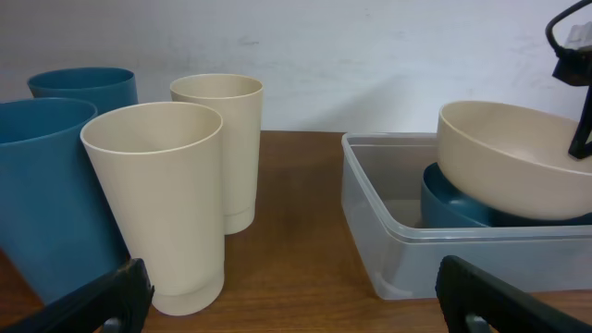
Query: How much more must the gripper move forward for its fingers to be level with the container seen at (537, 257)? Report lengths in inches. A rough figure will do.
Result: Approx. 5 in.
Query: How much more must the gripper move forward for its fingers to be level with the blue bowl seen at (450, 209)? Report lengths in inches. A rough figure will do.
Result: Approx. 7 in.
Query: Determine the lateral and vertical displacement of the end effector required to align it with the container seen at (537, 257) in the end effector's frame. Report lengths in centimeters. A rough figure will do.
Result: 21 cm to the right, then 11 cm down.
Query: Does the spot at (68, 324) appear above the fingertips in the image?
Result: No.
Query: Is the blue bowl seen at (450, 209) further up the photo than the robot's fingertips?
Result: Yes.
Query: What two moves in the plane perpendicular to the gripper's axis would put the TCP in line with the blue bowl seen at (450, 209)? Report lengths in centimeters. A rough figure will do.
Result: 15 cm to the right, then 10 cm down.
